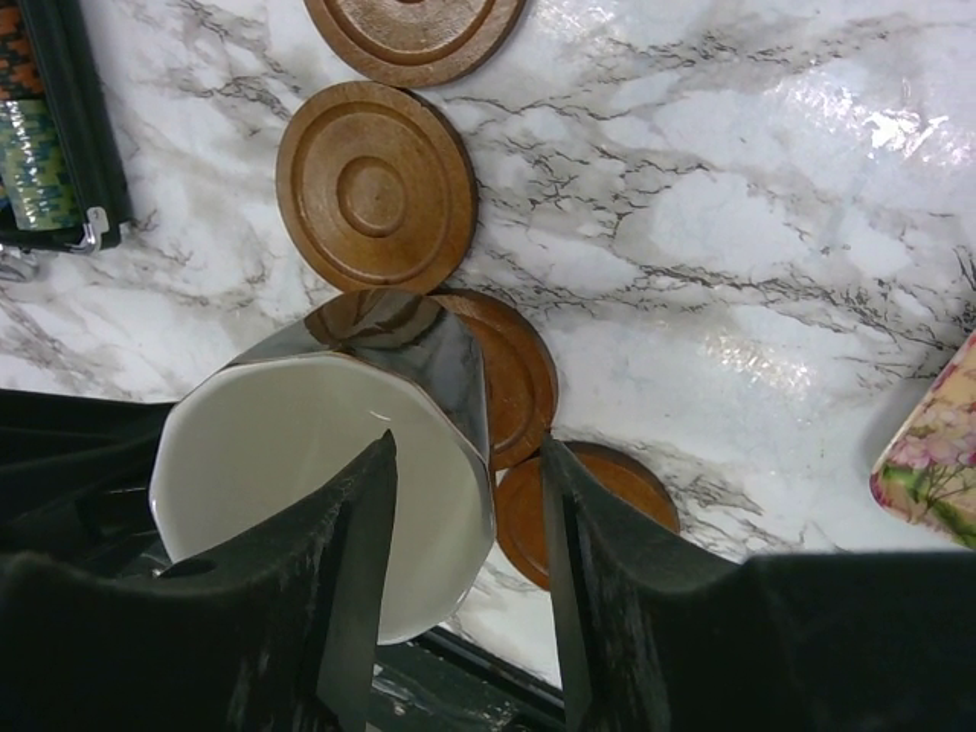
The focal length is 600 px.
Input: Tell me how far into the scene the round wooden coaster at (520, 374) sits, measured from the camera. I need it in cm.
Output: 31.7
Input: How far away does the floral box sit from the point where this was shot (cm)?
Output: 28.0
